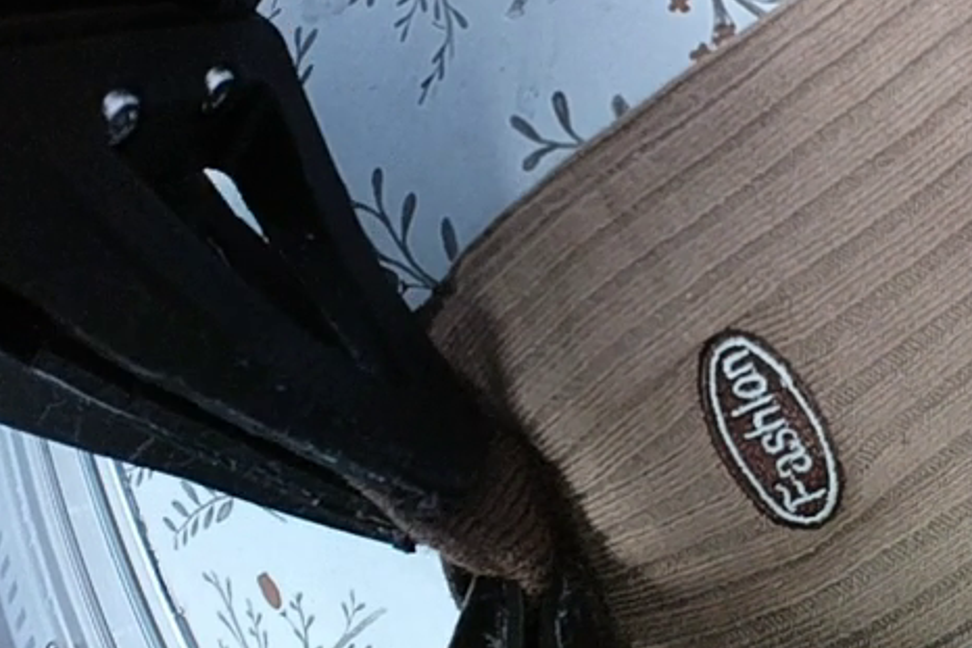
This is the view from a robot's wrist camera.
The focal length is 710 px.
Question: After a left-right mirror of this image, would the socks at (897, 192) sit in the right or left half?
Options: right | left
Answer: left

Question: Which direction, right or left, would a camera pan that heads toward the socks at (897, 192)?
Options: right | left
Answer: right

